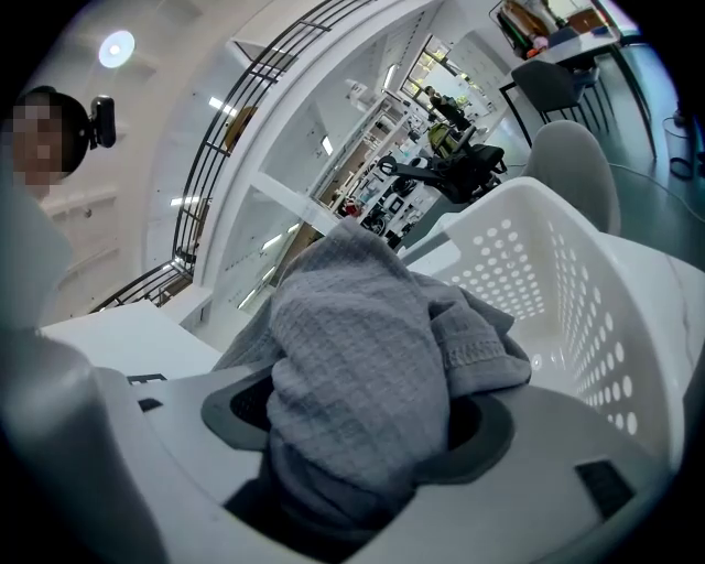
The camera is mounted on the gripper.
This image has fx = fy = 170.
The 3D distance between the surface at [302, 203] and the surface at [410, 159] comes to 1.8 meters.
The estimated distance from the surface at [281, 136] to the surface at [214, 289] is 3.2 meters.
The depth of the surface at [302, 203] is 2.3 meters.
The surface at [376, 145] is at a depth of 2.0 meters.
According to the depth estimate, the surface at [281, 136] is 1.9 meters from the camera.
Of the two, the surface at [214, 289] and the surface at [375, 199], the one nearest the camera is the surface at [375, 199].
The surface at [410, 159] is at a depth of 2.1 meters.
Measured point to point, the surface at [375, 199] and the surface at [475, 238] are 2.5 meters apart.
